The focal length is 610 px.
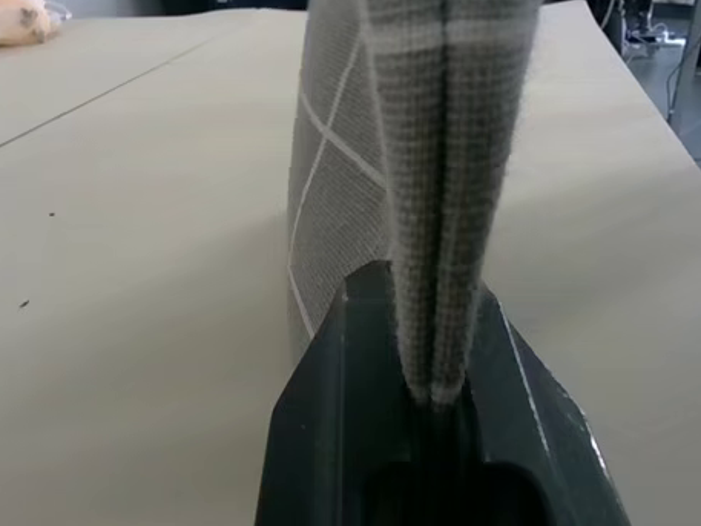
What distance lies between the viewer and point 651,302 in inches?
7.91

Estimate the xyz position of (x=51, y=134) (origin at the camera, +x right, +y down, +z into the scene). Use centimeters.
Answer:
(-19.4, -8.4, 39.1)

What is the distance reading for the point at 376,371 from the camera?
6.5cm

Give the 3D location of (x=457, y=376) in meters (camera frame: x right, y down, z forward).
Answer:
(0.011, 0.012, 0.062)

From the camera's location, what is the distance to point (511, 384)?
0.064 meters

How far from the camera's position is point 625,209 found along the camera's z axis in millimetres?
259

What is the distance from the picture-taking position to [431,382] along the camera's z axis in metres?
0.063

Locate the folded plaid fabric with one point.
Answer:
(437, 105)

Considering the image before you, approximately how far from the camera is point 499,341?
0.069 m

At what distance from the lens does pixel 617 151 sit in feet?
1.018

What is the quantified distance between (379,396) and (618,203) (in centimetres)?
23.5

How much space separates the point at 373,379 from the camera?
0.211 feet
